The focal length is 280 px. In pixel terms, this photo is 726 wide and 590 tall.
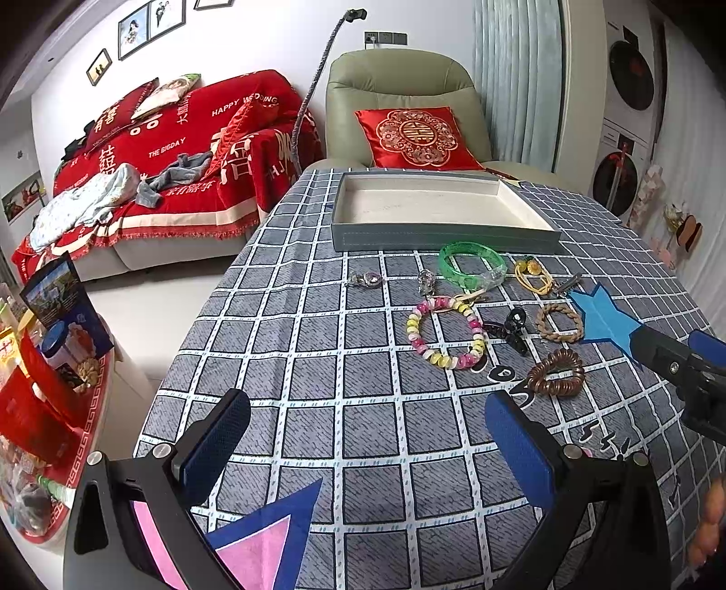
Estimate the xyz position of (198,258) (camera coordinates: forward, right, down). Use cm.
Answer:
(109.0, -76.3, -23.8)

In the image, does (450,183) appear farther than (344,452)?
Yes

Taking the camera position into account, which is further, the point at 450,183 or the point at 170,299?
the point at 170,299

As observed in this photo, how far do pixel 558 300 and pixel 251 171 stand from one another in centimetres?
95.0

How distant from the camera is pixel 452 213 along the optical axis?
0.38 meters

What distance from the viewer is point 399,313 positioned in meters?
0.24

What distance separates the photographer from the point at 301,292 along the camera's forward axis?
26.7 centimetres

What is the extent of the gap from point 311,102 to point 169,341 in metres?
1.48

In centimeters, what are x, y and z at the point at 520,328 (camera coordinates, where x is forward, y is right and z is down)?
(20.4, 12.6, 1.5)

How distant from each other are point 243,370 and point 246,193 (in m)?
0.87

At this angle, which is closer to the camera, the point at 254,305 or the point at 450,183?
the point at 254,305

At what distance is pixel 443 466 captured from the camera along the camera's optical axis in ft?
0.47

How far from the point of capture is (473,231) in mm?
289

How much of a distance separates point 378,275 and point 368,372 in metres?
0.11

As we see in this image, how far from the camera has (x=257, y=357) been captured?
0.692ft

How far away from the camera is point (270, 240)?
0.34m

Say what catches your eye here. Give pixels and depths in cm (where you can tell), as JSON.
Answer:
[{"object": "green bangle", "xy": [472, 266]}, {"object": "pink-and-yellow bead bracelet", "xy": [447, 334]}, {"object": "brown coil hair tie", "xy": [556, 372]}, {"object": "red-covered sofa", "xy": [172, 159]}, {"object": "grey tray", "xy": [444, 236], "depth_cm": 29.5}, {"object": "cluttered side stand", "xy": [50, 363]}]

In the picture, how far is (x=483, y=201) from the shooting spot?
1.401 ft
